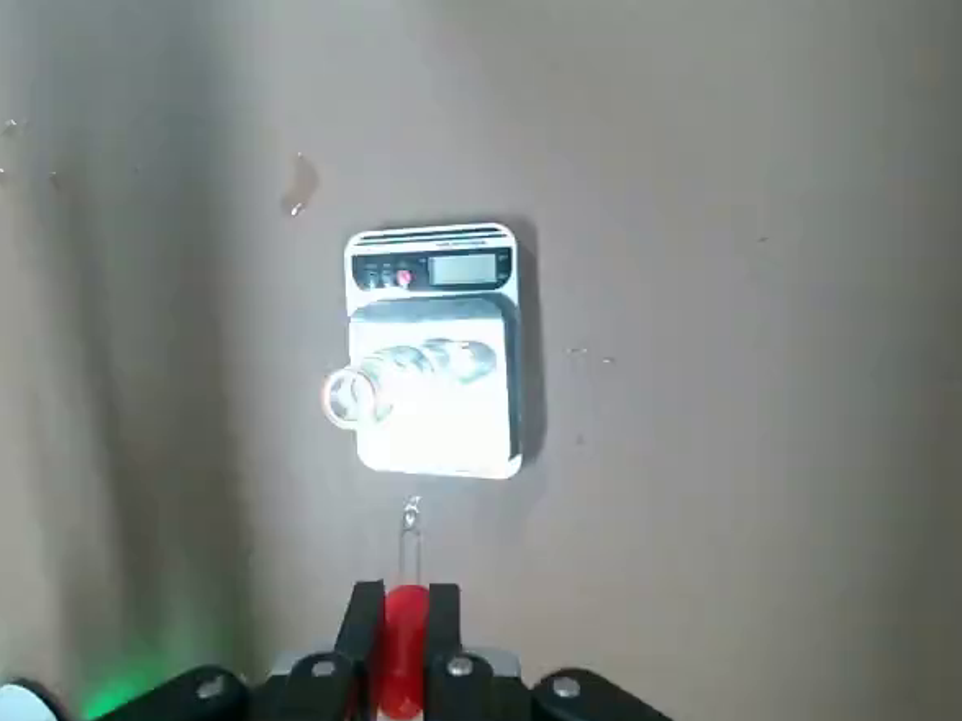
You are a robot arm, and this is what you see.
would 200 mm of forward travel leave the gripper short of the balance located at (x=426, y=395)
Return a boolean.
true
